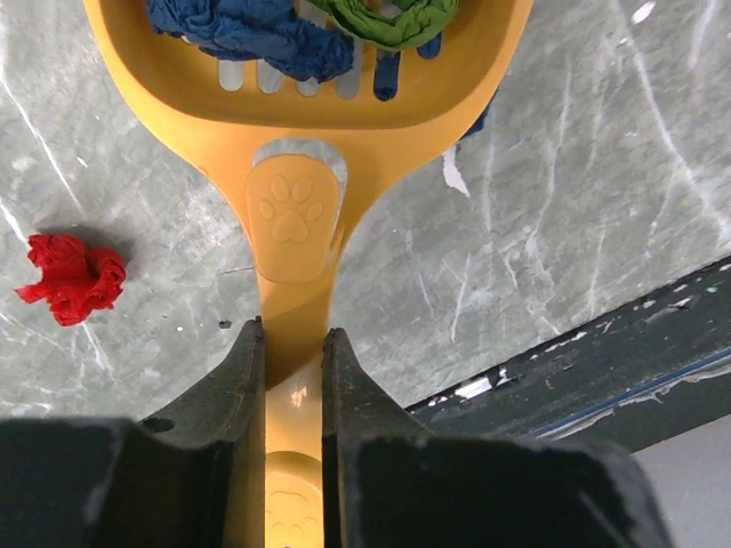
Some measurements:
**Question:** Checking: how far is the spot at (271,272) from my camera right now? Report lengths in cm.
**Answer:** 11.9

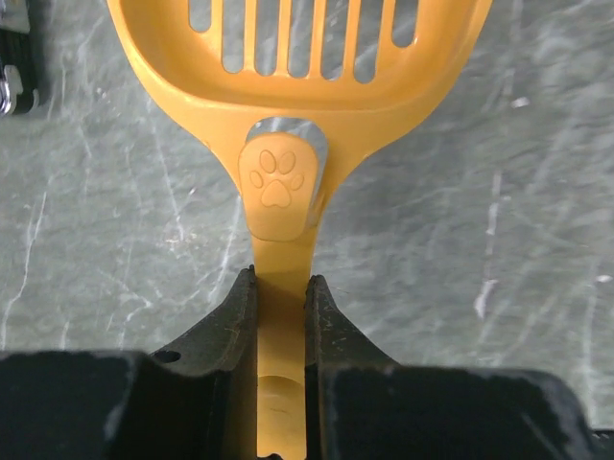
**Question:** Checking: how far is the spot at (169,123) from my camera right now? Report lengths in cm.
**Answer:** 26.3

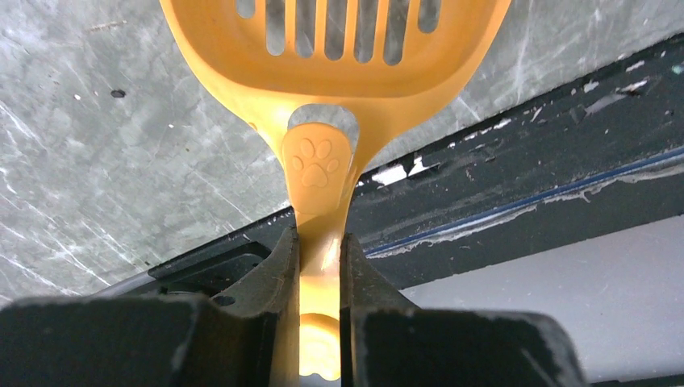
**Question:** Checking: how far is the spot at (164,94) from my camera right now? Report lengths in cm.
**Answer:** 16.6

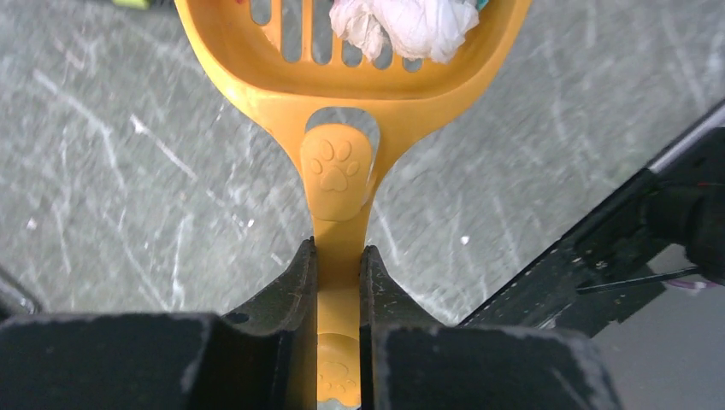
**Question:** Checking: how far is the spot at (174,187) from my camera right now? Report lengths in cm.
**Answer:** 41.6

